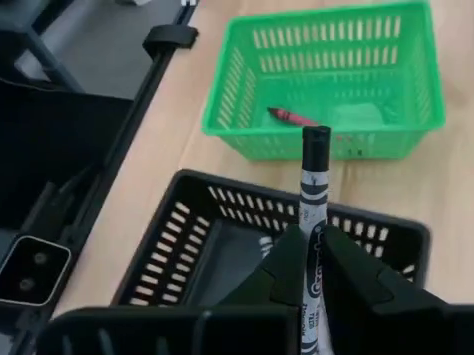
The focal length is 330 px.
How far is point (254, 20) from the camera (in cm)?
25.5
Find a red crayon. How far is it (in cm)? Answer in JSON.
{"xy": [288, 116], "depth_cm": 26.8}
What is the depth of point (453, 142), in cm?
23.8
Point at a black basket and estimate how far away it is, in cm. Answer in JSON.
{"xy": [217, 251], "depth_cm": 23.2}
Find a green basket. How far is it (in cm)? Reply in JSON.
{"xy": [321, 80], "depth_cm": 28.3}
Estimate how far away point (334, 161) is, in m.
0.249
